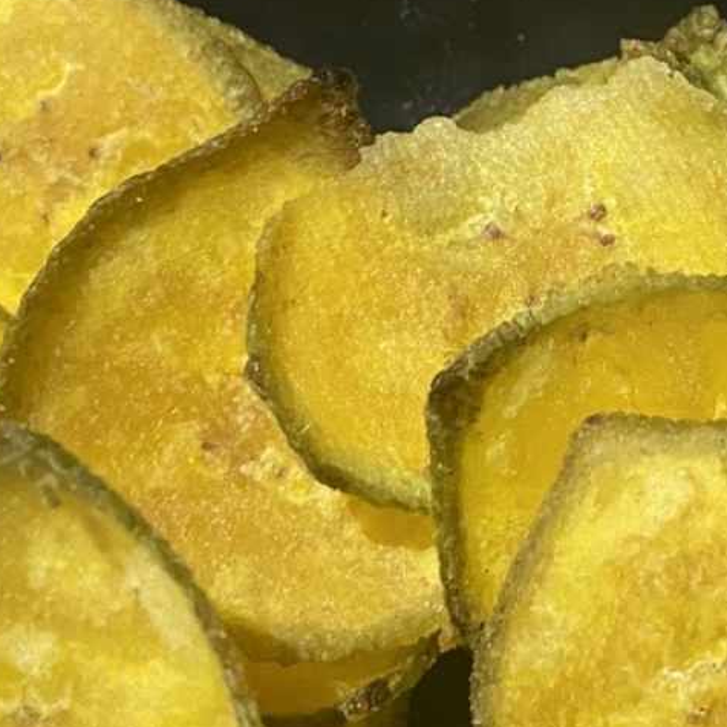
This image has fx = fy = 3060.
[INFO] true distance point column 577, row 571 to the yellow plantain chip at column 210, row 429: 0.035 metres
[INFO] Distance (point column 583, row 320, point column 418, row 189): 0.023 metres
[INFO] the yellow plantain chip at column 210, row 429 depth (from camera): 0.239 metres
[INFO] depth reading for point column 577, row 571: 0.219 metres
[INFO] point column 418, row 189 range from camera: 0.241 metres
